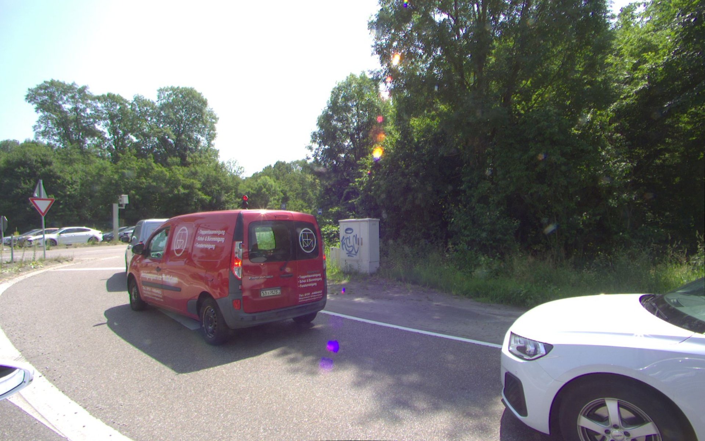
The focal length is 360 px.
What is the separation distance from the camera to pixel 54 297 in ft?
26.4

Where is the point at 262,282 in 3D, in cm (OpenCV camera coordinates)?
(-118, 70, 471)

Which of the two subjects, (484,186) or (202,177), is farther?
(202,177)

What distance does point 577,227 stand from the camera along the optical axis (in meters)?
10.9

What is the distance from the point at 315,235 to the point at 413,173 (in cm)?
794

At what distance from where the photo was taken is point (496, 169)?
12.6 meters

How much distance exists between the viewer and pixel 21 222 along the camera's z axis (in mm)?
42751

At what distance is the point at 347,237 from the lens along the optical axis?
11403mm

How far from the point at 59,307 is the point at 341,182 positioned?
14.3 metres

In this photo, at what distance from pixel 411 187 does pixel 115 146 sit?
74457 mm

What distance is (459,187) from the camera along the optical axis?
13.7 m

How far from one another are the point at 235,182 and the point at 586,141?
5777cm

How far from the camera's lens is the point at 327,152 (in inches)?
750

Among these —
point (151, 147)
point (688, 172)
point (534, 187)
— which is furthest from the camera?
point (151, 147)

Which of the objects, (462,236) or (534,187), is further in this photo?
(462,236)

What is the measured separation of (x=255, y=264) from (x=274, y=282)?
370mm

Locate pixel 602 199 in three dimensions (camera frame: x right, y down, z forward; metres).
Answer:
(9.29, -0.99, 13.41)

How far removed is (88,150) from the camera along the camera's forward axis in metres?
52.8

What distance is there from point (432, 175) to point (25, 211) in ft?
168

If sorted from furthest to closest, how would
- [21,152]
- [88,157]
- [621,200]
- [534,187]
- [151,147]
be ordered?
1. [151,147]
2. [88,157]
3. [21,152]
4. [621,200]
5. [534,187]

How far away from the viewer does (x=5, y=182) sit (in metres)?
43.3

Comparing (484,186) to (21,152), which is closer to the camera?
(484,186)

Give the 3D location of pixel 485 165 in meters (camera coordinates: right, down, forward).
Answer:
(4.40, -1.97, 11.99)
